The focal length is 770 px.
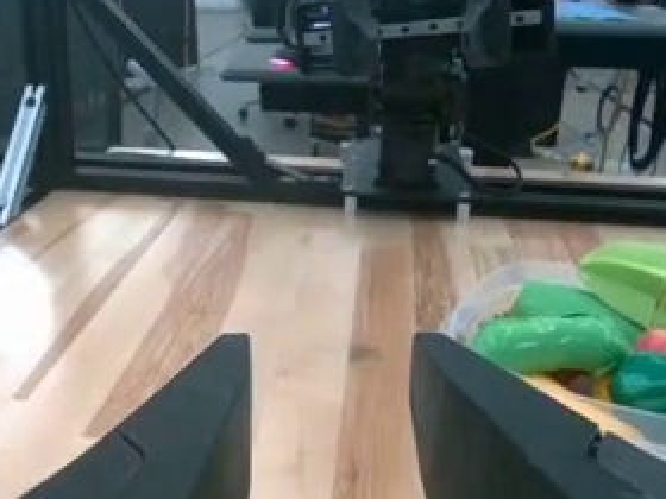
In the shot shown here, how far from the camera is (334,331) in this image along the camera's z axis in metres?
0.528

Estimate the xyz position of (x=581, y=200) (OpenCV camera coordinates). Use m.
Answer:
(0.239, -0.048, 0.778)

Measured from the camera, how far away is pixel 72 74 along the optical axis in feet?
2.478

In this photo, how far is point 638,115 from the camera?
1.528 metres

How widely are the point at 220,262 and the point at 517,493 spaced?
0.563 m

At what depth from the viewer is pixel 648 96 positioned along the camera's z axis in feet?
5.373

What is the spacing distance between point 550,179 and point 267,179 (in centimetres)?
29.3

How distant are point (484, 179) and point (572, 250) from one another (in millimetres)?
161

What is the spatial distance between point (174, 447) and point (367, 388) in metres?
0.402

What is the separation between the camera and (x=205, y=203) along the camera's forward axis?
767mm

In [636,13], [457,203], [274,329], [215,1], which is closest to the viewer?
[274,329]

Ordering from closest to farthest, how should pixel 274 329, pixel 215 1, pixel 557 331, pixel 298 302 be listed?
pixel 557 331
pixel 274 329
pixel 298 302
pixel 215 1

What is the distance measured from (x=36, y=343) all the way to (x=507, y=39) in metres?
0.380

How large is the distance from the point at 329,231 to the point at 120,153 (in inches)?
11.34

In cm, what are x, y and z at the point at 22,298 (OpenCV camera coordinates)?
(-22.6, 3.6, 54.6)

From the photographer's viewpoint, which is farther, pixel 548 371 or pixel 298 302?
pixel 298 302

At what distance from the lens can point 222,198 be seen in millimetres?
777

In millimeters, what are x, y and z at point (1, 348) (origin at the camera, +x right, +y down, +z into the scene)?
(-213, 63, 480)

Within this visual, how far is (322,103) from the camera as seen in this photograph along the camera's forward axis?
1122mm

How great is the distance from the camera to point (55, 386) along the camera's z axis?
0.443m

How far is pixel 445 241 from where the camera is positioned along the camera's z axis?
2.289 feet

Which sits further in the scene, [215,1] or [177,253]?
[215,1]

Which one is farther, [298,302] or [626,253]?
[298,302]
